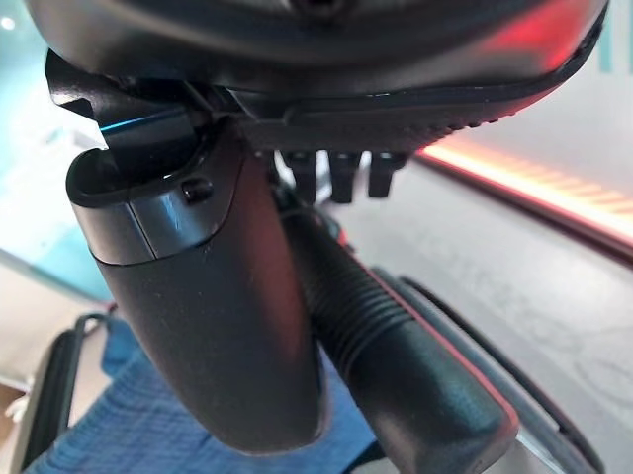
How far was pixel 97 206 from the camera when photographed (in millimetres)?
51

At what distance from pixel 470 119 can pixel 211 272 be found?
0.06 m

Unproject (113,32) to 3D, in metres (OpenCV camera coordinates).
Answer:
(-0.029, -0.030, 0.042)

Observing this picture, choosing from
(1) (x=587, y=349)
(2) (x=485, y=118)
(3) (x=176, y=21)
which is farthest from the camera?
(1) (x=587, y=349)

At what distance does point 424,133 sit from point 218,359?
0.07m

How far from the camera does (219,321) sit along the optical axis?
6.2cm

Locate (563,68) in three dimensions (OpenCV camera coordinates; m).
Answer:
(0.044, -0.031, 0.053)

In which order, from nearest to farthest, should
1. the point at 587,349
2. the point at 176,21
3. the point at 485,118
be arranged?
the point at 176,21 → the point at 485,118 → the point at 587,349

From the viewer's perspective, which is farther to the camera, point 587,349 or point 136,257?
point 587,349

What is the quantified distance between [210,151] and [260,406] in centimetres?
5.8

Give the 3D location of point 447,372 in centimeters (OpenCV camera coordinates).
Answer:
(2.9, 2.8, 6.4)

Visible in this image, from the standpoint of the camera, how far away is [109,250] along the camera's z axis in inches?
2.15

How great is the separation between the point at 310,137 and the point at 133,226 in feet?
0.14

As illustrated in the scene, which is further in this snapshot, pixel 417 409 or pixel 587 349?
pixel 587 349

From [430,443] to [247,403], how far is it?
40 millimetres

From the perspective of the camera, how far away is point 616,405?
54.3 centimetres

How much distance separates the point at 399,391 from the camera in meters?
0.06

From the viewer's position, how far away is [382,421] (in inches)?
2.52

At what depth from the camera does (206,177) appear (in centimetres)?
5.4

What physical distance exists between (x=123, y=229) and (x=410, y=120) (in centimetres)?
5.9

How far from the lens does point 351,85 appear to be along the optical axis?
0.05m

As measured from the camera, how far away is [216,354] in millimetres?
64
